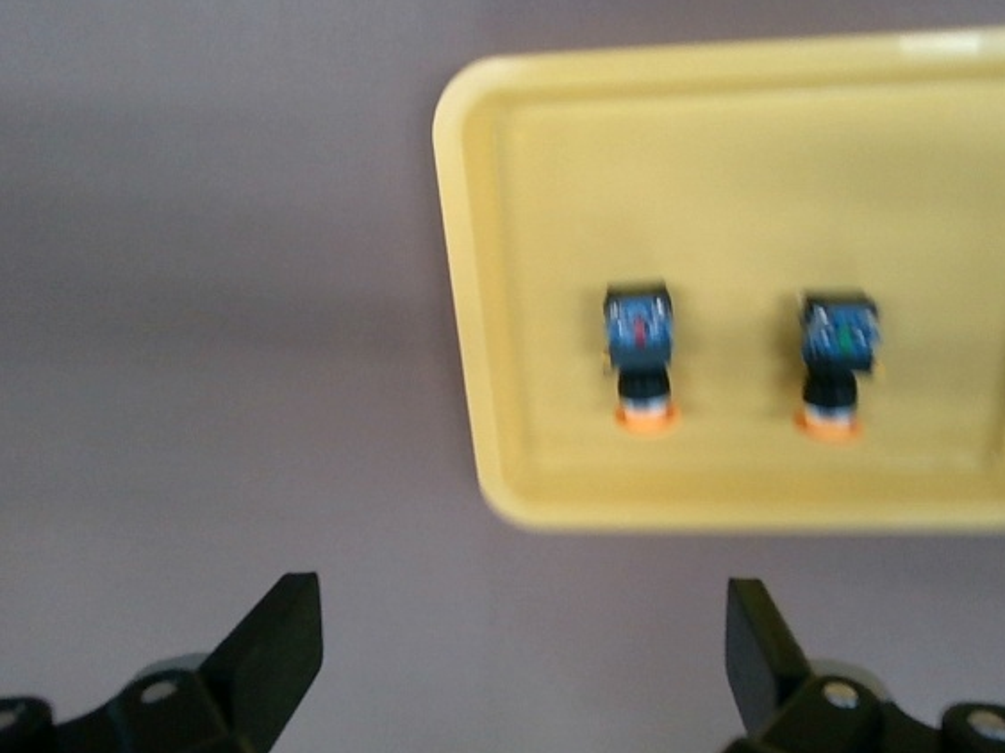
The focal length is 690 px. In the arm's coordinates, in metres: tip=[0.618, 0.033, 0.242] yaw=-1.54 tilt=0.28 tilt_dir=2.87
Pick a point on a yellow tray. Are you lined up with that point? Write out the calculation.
Yellow tray: at (946, 173)
Spot straight below the gripper: (587, 289)
Gap right in the picture ≈ 0.181 m
Gap up in the picture ≈ 0.063 m
Picture right, in the arm's axes = (cos(yaw), sin(yaw)) = (cos(-1.54), sin(-1.54)) = (0.031, -1.000)
Picture up, in the arm's axes = (-sin(yaw), cos(yaw)) = (1.000, 0.031)
Move = gap right × picture right + gap up × picture up = 0.181 × (0.031, -1.000) + 0.063 × (1.000, 0.031) = (0.069, -0.179) m
Target = tip + move = (0.618, 0.033) + (0.069, -0.179) = (0.687, -0.146) m
Length of the move = √(0.069² + (-0.179)²) = 0.192 m
Lined up (within 0.02 m)? 0.192 ≥ 0.02, so no
